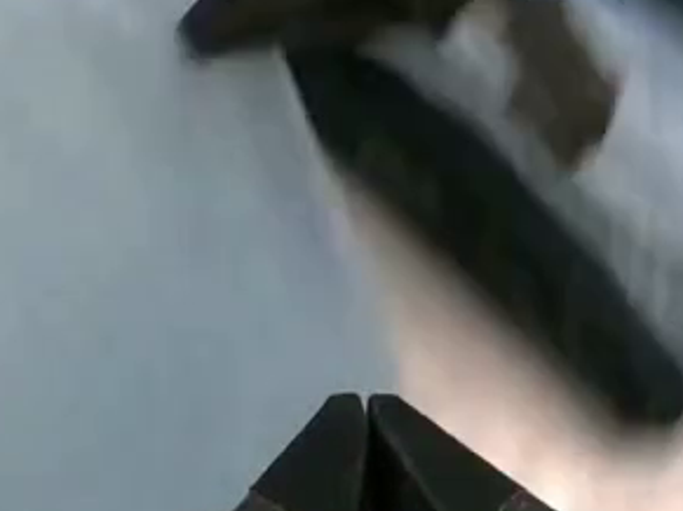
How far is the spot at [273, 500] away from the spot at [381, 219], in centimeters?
I get 38.7 cm.
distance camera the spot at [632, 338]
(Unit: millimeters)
Its depth is about 437 mm.
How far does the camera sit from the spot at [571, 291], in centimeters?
Somewhere near 43.3 cm.
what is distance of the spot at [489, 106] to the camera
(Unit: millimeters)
Roughly 400 mm.
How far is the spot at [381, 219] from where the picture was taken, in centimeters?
About 45.5 cm.
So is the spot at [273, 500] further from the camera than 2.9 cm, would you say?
Yes
